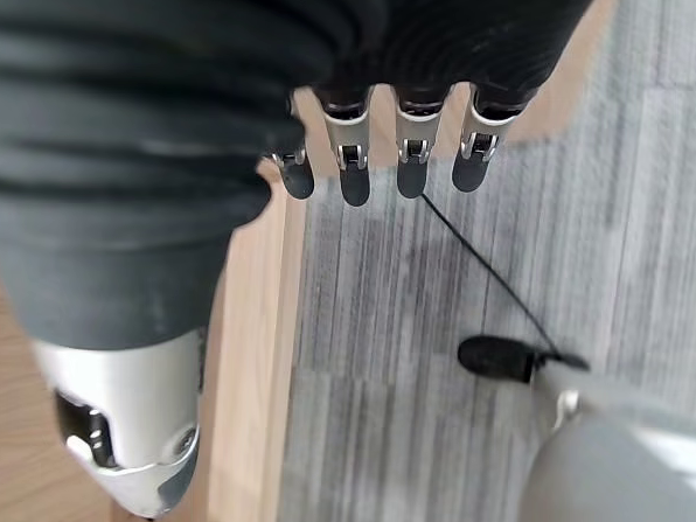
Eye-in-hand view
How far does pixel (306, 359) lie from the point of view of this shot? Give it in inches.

About 26.8 in.

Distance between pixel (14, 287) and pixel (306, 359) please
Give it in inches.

About 25.7 in.

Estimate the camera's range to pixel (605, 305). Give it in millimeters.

About 537 mm.

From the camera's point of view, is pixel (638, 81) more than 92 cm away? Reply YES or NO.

NO.

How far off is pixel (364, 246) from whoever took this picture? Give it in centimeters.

About 65.4 cm.

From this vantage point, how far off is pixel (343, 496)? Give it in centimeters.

About 64.6 cm.

